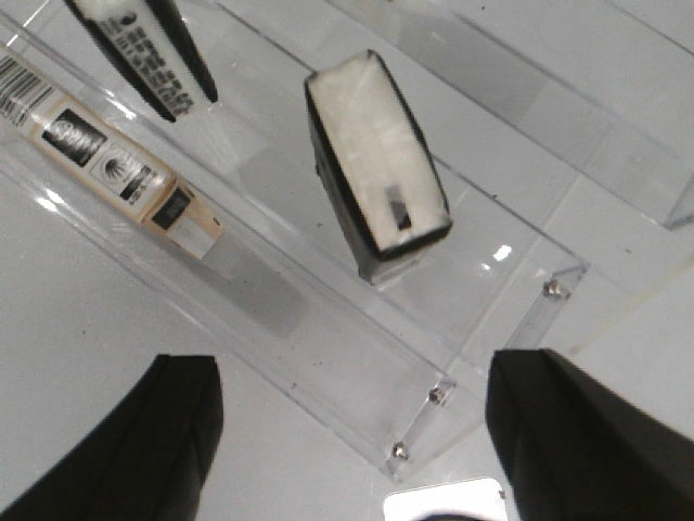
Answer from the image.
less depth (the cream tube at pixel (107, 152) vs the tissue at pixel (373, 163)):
The tissue
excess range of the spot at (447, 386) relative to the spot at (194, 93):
7 centimetres
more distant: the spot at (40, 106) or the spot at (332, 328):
The spot at (332, 328)
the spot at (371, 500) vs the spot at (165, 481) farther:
The spot at (371, 500)
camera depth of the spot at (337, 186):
15 centimetres
